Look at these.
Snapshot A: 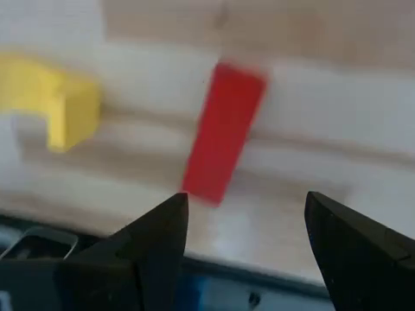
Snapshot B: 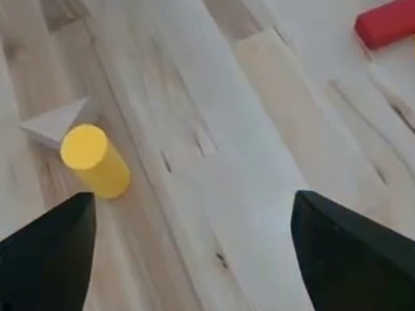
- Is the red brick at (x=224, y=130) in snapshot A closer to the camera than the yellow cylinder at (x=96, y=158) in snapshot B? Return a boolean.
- True
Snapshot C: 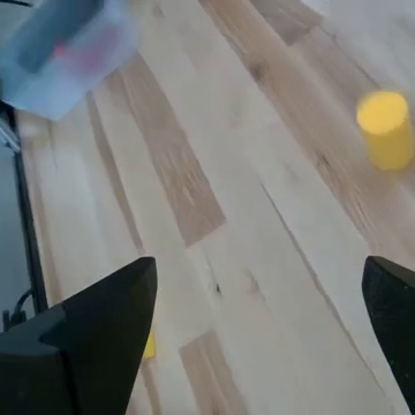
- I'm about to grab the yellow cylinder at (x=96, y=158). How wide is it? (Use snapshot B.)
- About 29 millimetres.
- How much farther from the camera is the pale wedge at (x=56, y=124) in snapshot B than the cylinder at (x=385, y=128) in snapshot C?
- 94 millimetres.
